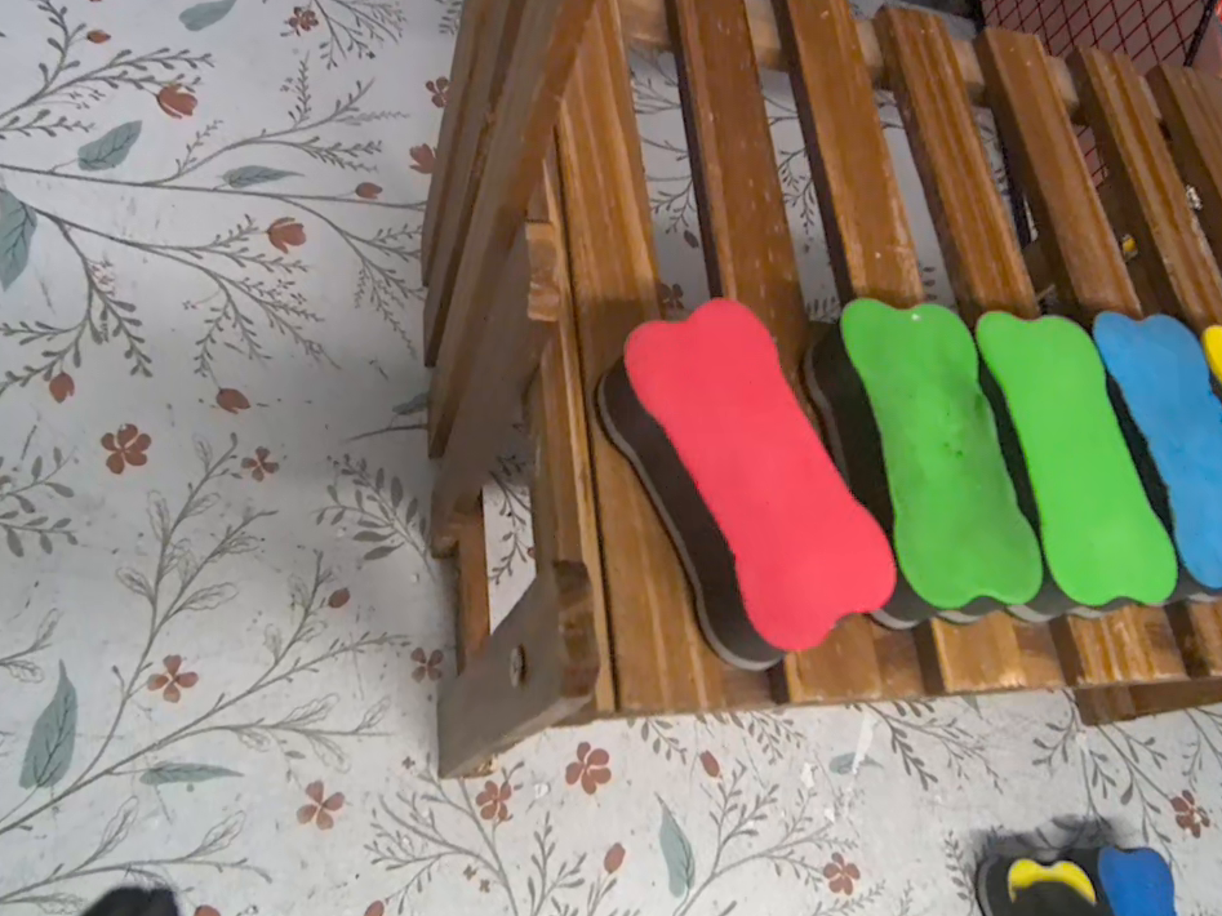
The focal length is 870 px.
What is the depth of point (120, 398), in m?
0.314
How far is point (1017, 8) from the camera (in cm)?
53.6
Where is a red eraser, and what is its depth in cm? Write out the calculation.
Location: (814, 563)
Opposite edges: (687, 319), (838, 621)
Size in pixels = sqrt((838 - 687)^2 + (621 - 319)^2) = 338 px
Physical size: about 6.6 cm
Depth = focal length * physical size / size in pixels = 870 * 6.6 / 338 = 17.0 cm
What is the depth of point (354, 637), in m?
0.306
